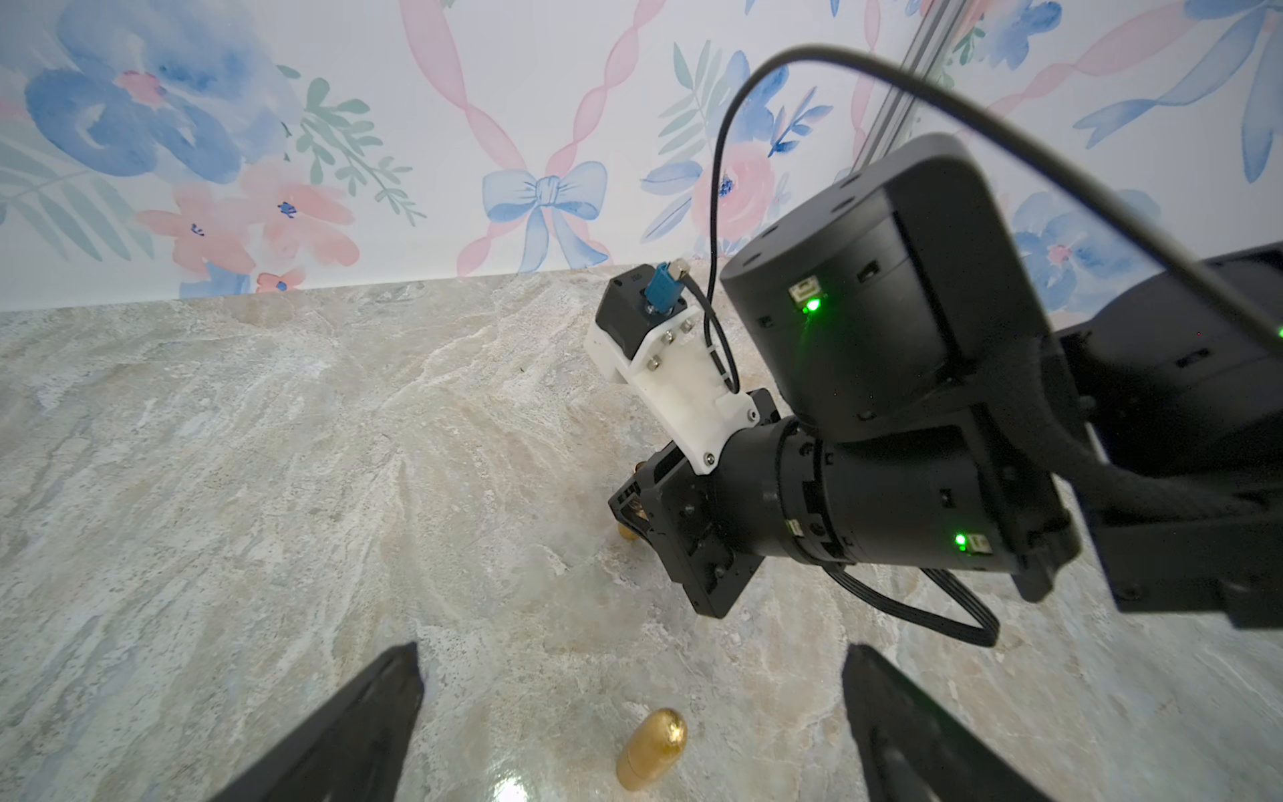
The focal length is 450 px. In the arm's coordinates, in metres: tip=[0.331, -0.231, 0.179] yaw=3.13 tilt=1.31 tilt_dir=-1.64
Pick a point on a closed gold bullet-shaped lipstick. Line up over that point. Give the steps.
Closed gold bullet-shaped lipstick: at (652, 749)
Spot straight below the gripper: below the picture
Gap right in the picture ≈ 0.030 m
Gap up in the picture ≈ 0.011 m
Picture right, in the arm's axes = (cos(yaw), sin(yaw)) = (cos(3.13), sin(3.13)) = (-1.000, 0.012)
Picture up, in the arm's axes = (-sin(yaw), cos(yaw)) = (-0.012, -1.000)
Move = gap right × picture right + gap up × picture up = 0.030 × (-1.000, 0.012) + 0.011 × (-0.012, -1.000) = (-0.030, -0.011) m
Target = tip + move = (0.331, -0.231) + (-0.030, -0.011) = (0.301, -0.242) m
Length of the move = √((-0.030)² + (-0.011)²) = 0.032 m
Lined up before the move (within 0.02 m)? 0.032 ≥ 0.02, so no
